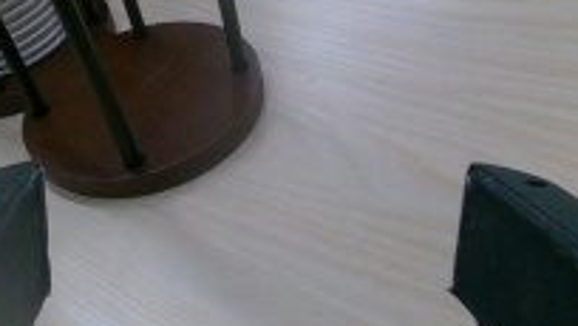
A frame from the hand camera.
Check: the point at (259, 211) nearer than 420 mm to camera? yes
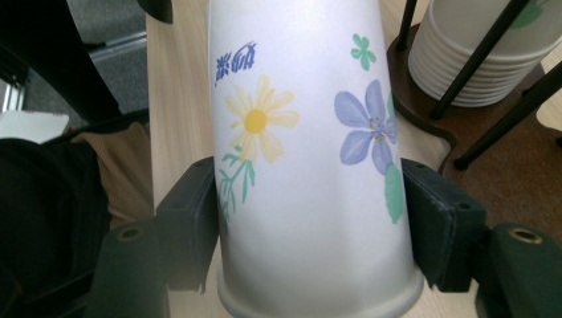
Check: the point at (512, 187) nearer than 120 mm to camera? no
